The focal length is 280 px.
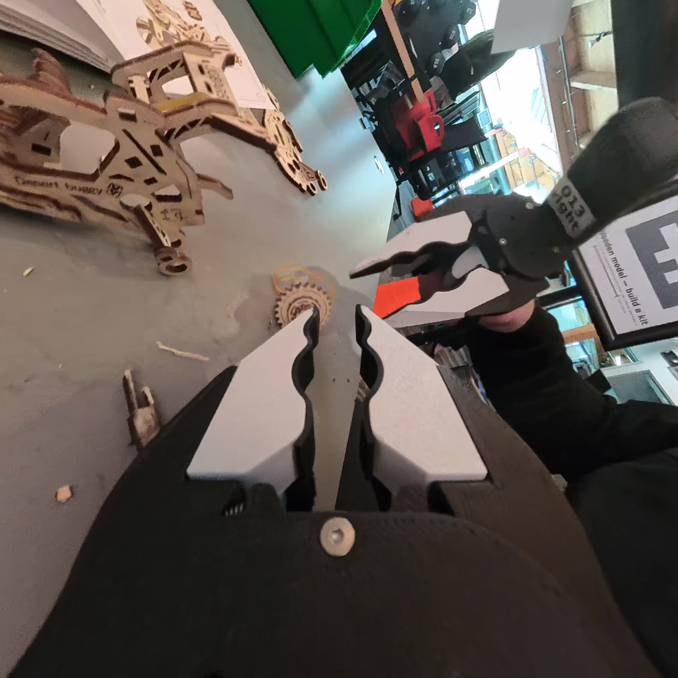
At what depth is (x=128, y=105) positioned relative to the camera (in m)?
0.077

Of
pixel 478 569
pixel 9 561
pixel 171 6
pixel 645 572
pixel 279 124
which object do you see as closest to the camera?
pixel 478 569

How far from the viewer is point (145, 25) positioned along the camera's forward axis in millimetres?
151

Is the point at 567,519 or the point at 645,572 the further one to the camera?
the point at 645,572

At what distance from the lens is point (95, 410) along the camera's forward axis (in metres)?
0.093

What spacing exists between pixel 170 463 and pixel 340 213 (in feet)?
0.982

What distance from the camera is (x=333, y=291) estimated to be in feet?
0.805

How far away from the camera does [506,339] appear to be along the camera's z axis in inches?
11.65

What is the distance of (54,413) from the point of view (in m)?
0.085

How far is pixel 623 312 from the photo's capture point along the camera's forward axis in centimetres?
49.7

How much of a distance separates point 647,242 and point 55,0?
73.8 centimetres

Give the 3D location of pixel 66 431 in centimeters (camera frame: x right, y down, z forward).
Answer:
(-8.2, 2.8, 8.6)

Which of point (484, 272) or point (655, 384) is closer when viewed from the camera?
point (484, 272)

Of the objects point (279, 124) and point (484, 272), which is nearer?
point (484, 272)

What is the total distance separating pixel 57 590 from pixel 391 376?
0.351 ft

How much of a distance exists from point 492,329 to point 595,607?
280mm

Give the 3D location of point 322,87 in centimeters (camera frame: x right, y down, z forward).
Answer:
(-2.3, -34.9, 39.5)

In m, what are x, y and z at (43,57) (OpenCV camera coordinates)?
(-0.080, -0.076, 0.077)

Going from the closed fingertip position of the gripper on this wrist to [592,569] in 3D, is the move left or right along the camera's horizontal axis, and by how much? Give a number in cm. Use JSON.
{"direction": "right", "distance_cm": 4.3}

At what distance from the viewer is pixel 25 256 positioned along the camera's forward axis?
0.090m

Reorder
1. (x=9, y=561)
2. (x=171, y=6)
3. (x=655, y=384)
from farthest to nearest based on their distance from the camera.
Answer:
1. (x=655, y=384)
2. (x=171, y=6)
3. (x=9, y=561)

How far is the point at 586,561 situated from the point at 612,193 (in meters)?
0.204

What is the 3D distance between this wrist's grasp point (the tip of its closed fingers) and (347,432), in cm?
9.4

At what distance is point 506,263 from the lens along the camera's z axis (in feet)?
0.690

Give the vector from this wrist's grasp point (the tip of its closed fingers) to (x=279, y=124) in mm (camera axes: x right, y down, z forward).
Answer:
(-52, -172, 97)

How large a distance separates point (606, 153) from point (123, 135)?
227 mm

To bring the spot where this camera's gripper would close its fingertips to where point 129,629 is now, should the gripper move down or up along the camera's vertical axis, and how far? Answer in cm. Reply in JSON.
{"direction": "down", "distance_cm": 5.6}
